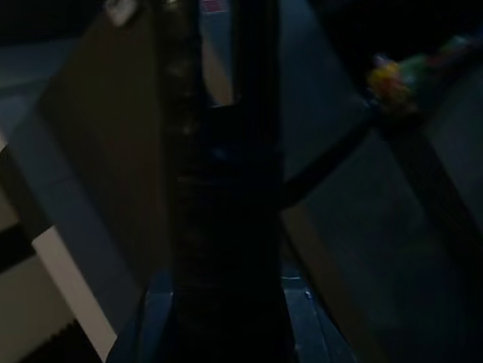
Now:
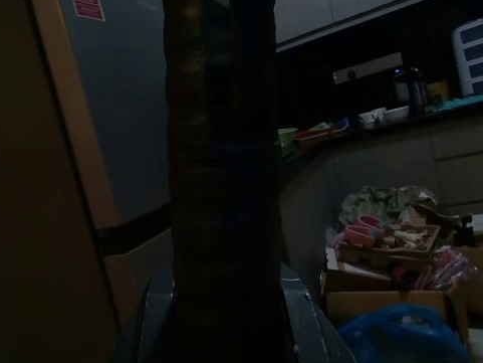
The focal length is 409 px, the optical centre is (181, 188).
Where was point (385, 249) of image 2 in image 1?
out of view
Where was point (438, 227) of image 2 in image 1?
out of view
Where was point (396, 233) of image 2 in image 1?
out of view
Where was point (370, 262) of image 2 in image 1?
out of view
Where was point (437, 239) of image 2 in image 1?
out of view
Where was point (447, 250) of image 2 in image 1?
out of view
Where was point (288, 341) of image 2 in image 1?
on the gripper
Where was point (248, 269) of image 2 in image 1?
on the gripper
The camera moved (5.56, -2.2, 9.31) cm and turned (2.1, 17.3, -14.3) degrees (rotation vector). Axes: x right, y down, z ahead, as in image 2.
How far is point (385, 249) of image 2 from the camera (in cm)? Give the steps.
Match in image 1: out of view, so can't triangulate
Estimated depth ≈ 138.8 cm
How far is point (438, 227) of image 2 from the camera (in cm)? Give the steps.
Match in image 1: out of view, so can't triangulate
Estimated depth ≈ 150.0 cm
